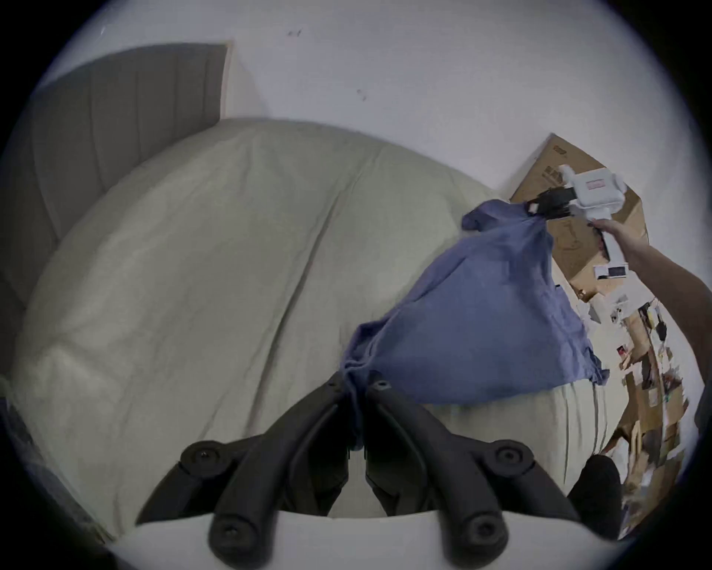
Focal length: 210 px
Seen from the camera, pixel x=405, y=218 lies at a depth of 364 millimeters.
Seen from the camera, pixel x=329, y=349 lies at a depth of 186 millimeters.
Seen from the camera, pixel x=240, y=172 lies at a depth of 329 millimeters.
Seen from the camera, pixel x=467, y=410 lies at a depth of 174 millimeters.
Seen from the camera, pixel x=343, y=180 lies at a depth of 393 millimeters.
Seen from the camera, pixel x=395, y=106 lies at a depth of 646 millimeters.
